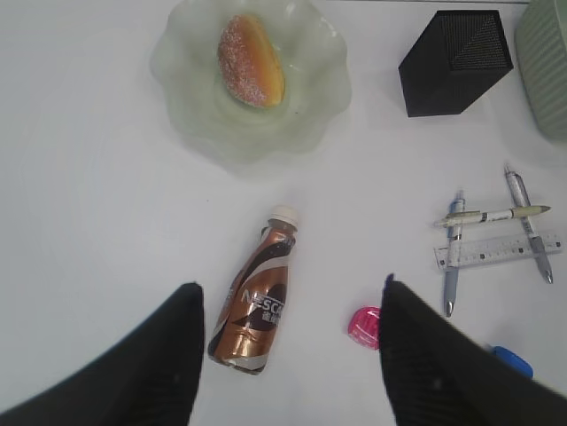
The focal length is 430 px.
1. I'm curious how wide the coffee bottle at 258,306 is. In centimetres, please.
Approximately 5.4 cm.
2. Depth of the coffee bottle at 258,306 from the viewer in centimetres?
Approximately 40.9 cm.
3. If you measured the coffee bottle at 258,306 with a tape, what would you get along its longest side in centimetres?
Approximately 15.7 cm.
